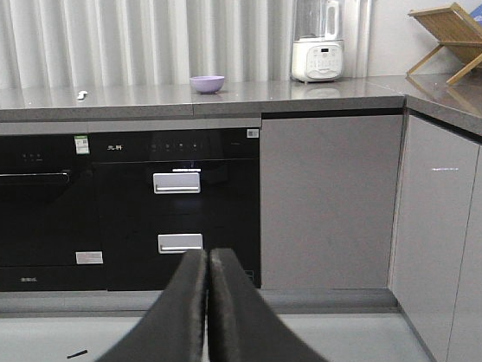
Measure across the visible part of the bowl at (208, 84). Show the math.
Real size: about 11.5 cm
Edges: (191, 85), (223, 84)
Apparent size = sqrt((223 - 191)^2 + (85 - 84)^2) = 32 px
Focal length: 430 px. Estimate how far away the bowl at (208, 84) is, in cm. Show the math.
Depth = focal length * real size / apparent size = 430 * 11.5 / 32 = 154.5 cm
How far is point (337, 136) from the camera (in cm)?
141.5
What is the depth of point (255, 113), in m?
1.409
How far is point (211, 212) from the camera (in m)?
1.533
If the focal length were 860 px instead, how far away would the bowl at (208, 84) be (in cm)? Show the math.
Depth = focal length * real size / apparent size = 860 * 11.5 / 32 = 309.1 cm
